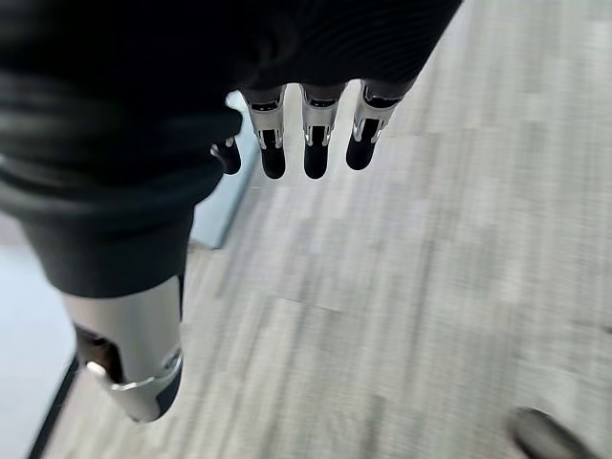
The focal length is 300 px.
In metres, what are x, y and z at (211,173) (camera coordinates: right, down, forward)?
(-0.018, -0.016, 0.069)

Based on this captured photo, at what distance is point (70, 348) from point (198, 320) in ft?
1.744

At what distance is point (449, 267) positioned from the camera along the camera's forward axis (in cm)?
68.4

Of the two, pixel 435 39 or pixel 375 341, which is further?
pixel 375 341

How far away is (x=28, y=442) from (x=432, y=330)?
141.6cm

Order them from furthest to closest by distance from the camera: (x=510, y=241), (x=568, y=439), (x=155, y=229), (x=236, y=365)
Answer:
1. (x=236, y=365)
2. (x=510, y=241)
3. (x=568, y=439)
4. (x=155, y=229)

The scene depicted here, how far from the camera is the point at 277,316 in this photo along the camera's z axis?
90.8 cm

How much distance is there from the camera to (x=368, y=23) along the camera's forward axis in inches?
2.41

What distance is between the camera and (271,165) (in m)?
0.180

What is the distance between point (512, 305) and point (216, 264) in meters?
0.887

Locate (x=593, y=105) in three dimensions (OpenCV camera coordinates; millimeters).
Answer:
(650, -295, 637)

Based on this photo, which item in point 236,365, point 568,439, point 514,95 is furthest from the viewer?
point 236,365

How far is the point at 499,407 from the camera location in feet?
1.811

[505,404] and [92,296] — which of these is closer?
[92,296]

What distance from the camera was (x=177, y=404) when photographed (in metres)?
0.988

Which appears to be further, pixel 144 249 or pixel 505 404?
pixel 505 404

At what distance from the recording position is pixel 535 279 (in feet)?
1.928

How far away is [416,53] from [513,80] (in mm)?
938

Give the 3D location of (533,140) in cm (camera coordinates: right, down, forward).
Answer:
(54.8, -23.3, 68.3)

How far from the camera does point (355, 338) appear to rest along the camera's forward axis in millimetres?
754

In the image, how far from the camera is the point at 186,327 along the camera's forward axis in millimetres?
1100

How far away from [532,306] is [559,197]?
233 mm

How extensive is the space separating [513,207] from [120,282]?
0.791 metres
